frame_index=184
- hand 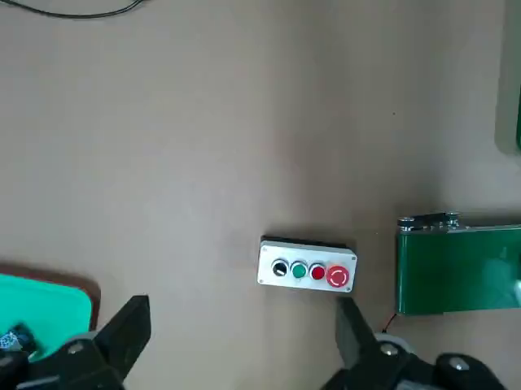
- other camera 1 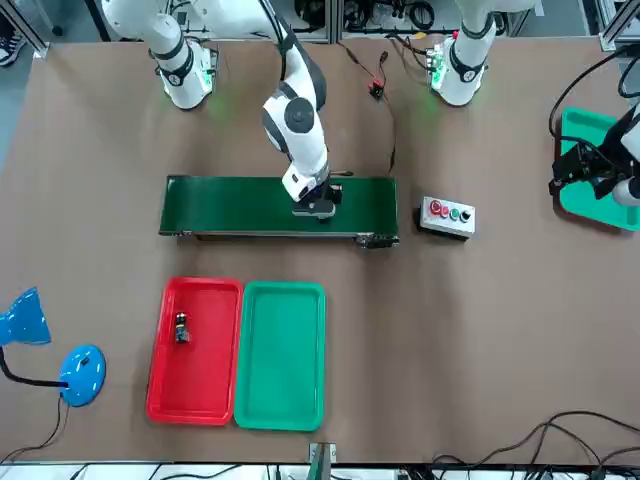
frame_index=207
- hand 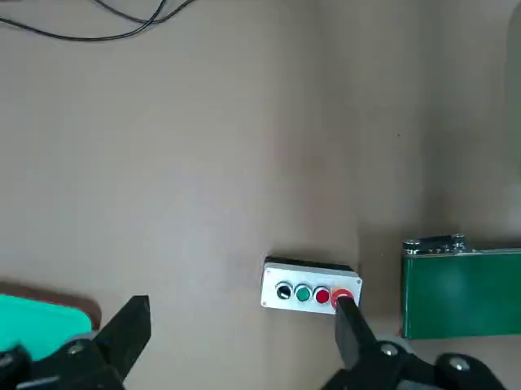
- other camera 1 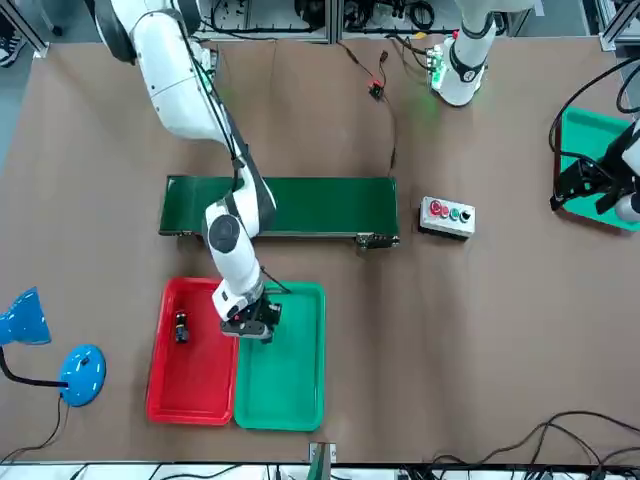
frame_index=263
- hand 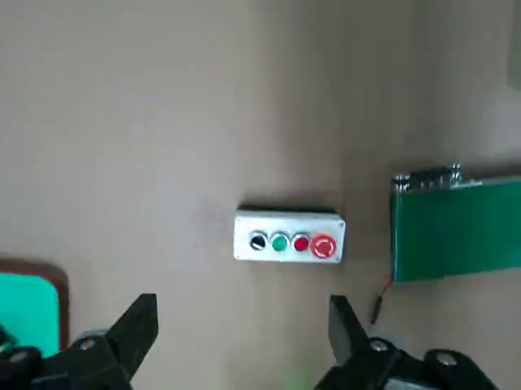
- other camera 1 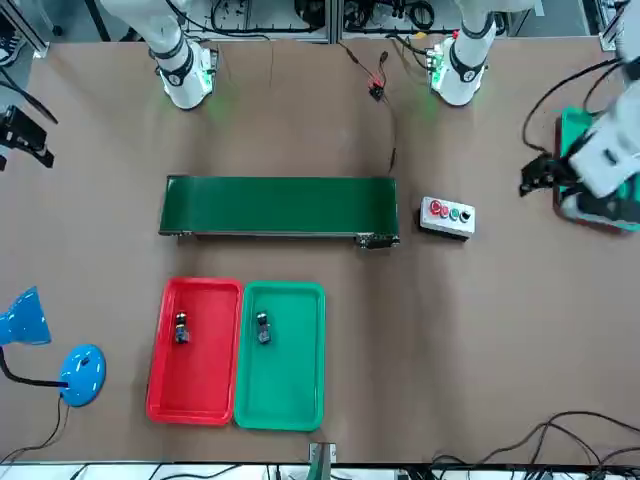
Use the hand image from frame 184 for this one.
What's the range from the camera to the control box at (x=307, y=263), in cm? 55.2 centimeters
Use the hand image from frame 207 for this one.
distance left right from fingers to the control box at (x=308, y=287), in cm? 8.2 centimeters to the right
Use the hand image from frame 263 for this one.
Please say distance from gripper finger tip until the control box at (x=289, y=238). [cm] 33.4 centimeters
